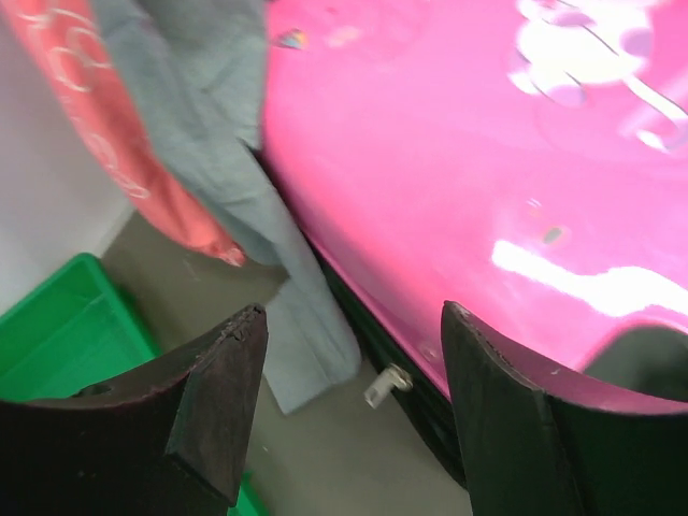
- the surface at (x=307, y=348) distance from lens: 41.9 centimetres
- depth at the surface at (x=592, y=314): 17.7 centimetres
- distance camera to the surface at (x=504, y=350): 9.8 centimetres
- sensor-to-surface at (x=463, y=355) distance: 11.8 centimetres
- camera distance the surface at (x=592, y=167) minus the surface at (x=167, y=492): 13.1 centimetres
- the surface at (x=214, y=103) range from camera: 25.3 centimetres
